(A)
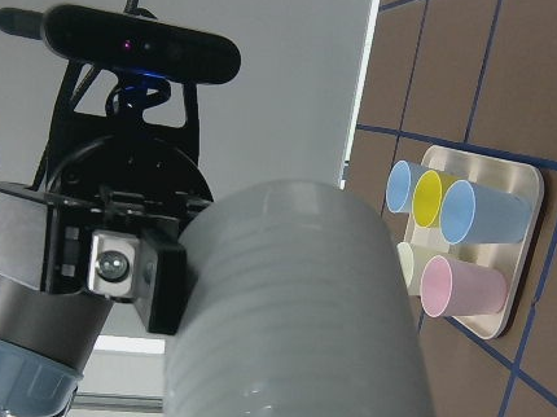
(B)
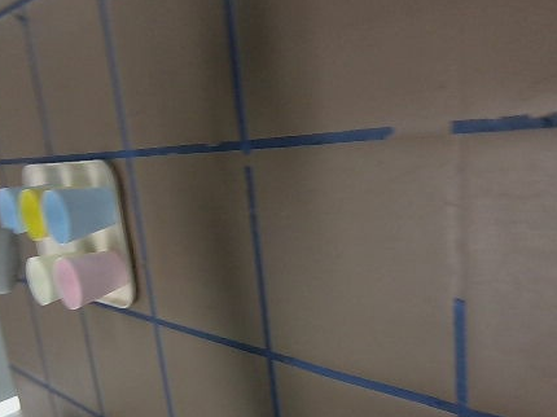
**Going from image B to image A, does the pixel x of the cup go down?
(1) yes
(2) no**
2

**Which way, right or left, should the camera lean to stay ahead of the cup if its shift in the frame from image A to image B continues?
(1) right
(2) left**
2

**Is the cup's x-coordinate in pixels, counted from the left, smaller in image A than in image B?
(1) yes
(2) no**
2

